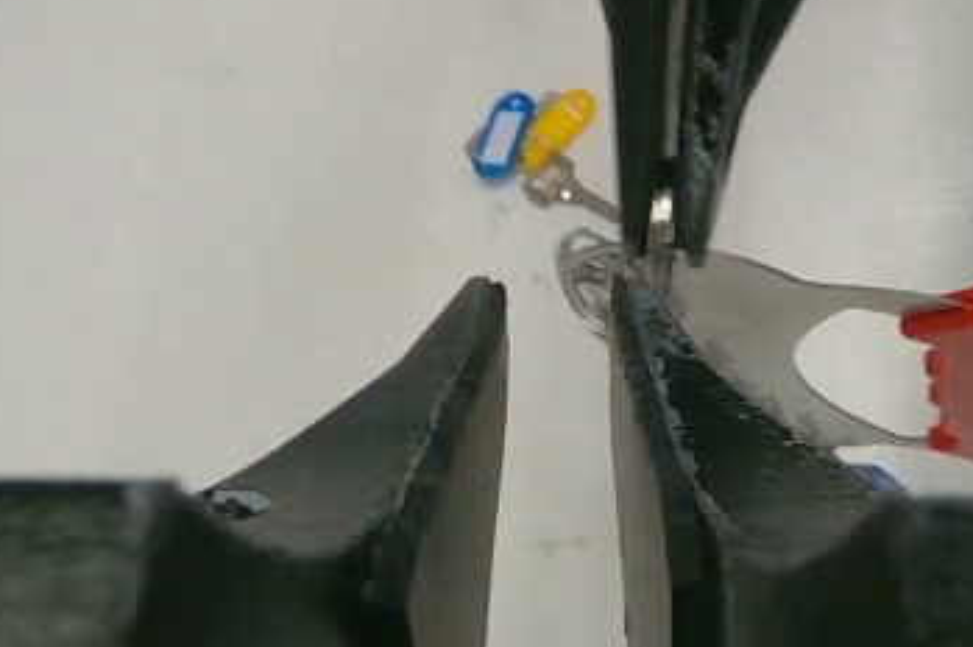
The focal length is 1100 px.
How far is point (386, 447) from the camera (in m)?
0.087
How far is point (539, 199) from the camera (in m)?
0.502
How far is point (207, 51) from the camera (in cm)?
63.3
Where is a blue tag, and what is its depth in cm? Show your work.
Pixel: (494, 149)
Endpoints: (485, 180), (514, 93)
Size in pixels = sqrt((514 - 485)**2 + (180 - 93)**2) = 92 px
Physical size ~ 4.6 cm
Distance = focal length * physical size / size in pixels = 1100 * 4.6 / 92 = 55.0 cm
